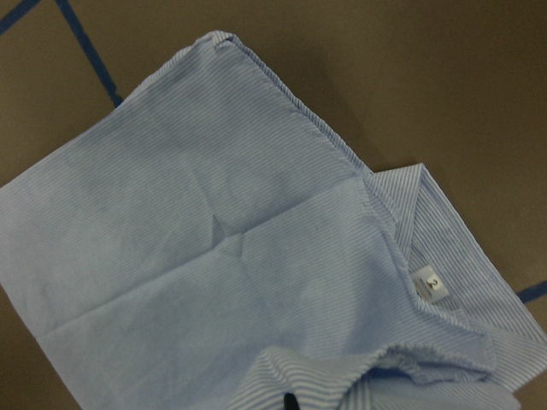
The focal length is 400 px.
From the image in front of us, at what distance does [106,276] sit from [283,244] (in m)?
0.156

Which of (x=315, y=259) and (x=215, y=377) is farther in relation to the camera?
(x=215, y=377)

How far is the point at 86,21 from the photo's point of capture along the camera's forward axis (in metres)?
0.320

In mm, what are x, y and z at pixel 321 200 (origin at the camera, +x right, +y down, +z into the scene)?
(36, -3, 299)

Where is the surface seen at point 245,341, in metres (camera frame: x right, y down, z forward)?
(-0.024, 0.112, 0.322)

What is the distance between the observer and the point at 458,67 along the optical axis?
0.915ft

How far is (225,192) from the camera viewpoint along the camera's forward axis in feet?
1.019

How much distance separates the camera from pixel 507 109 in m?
0.278

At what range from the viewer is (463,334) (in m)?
0.287

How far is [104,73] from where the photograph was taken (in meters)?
0.323

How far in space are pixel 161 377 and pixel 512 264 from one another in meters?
0.298

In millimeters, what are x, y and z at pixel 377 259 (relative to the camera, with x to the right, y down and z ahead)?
(75, 41, 290)

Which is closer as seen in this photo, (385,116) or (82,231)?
(385,116)

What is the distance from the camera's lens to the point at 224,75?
0.295 metres

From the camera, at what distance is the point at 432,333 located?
11.43 inches

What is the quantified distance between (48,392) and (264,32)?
15.39 inches

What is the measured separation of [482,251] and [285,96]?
185 mm

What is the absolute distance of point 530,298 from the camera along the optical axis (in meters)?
0.291

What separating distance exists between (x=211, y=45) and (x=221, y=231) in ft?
0.465

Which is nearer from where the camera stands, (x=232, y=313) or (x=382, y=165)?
(x=382, y=165)

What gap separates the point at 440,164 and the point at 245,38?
6.79 inches
